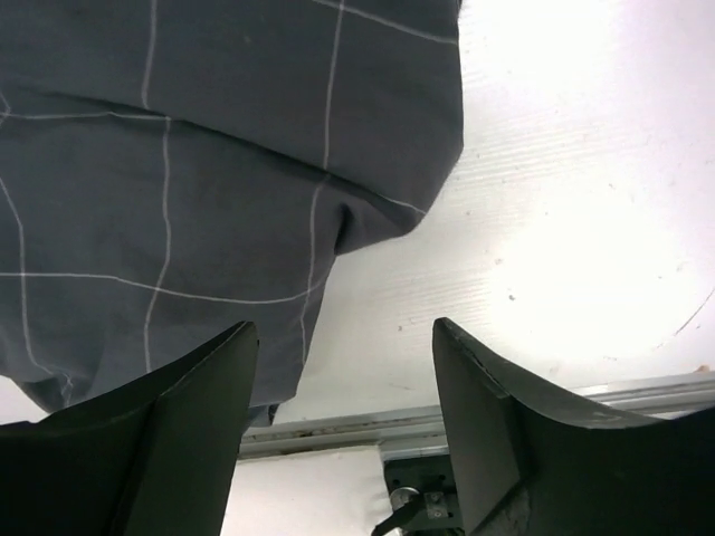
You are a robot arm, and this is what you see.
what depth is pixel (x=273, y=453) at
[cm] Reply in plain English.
From the viewpoint of this photo, pixel (x=273, y=453) is 40.6 cm away.

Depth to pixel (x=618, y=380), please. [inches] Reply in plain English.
Pixel (x=618, y=380) appears at a camera distance of 13.5 in.

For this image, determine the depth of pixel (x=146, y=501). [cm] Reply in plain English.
In this image, the depth of pixel (x=146, y=501) is roughly 7.3 cm.

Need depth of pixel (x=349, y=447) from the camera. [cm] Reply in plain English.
The camera is separated from pixel (x=349, y=447) by 39.3 cm.

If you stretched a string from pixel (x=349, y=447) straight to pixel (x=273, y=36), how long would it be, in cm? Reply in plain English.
The distance separating pixel (x=349, y=447) and pixel (x=273, y=36) is roughly 32.6 cm.

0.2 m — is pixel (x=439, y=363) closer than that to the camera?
Yes.

